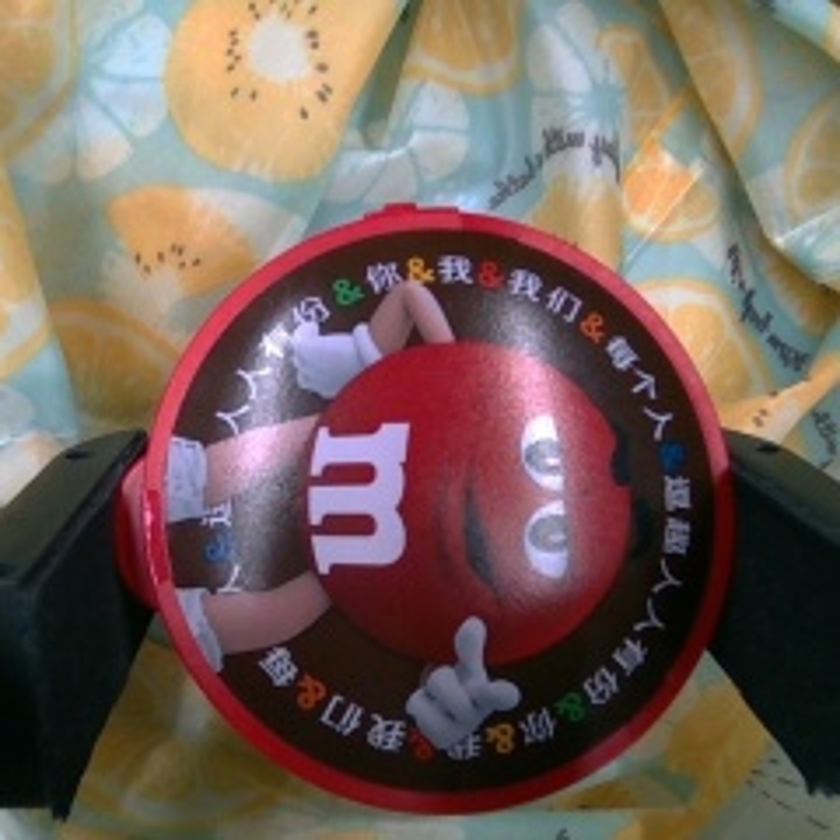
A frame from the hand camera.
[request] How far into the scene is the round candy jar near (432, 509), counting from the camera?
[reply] Approx. 81 mm.
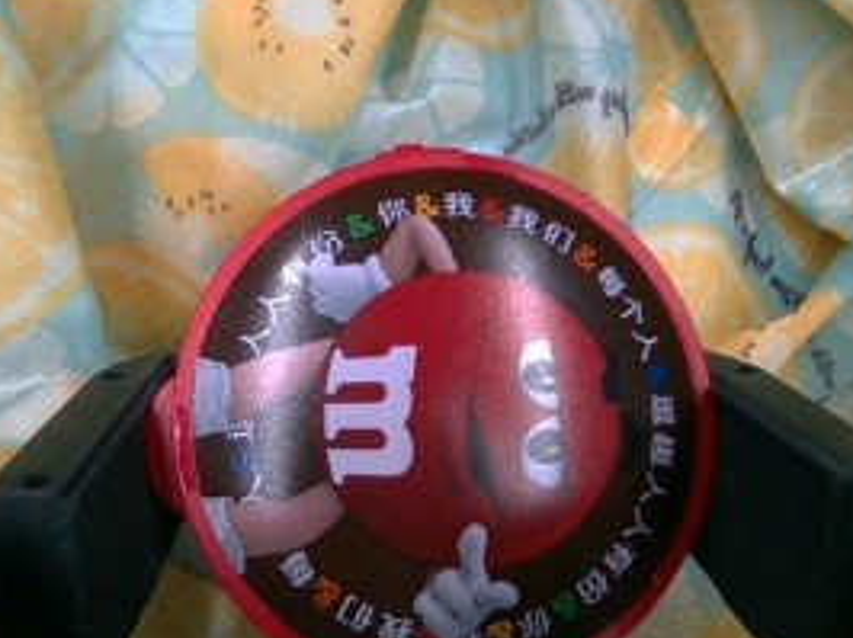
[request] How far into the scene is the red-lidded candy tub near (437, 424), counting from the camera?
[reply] Approx. 81 mm.
